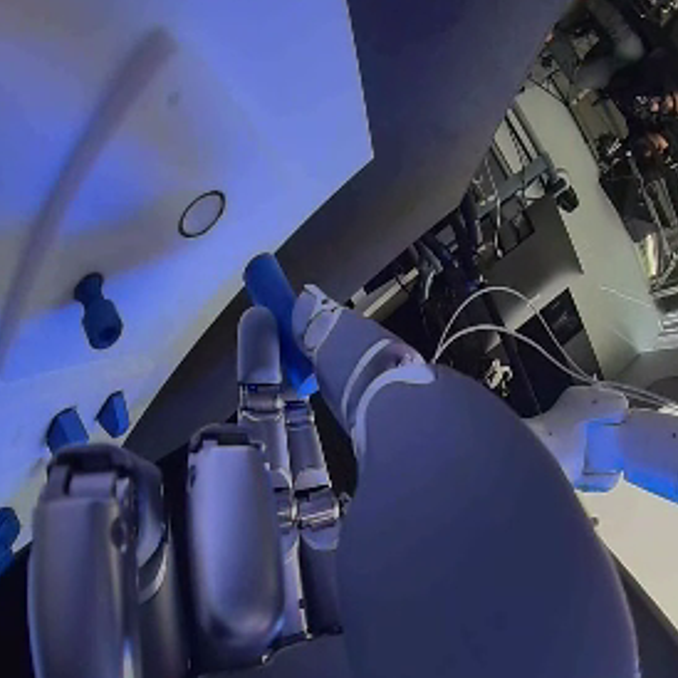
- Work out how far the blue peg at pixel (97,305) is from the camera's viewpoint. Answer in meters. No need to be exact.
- 0.10 meters
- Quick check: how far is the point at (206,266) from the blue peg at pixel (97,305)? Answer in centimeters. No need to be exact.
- 7 centimeters
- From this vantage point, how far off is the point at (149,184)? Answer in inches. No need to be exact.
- 4 inches
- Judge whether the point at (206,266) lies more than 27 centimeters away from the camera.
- no
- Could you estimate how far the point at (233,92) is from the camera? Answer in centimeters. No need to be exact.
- 10 centimeters
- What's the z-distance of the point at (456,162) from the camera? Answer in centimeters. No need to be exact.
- 36 centimeters
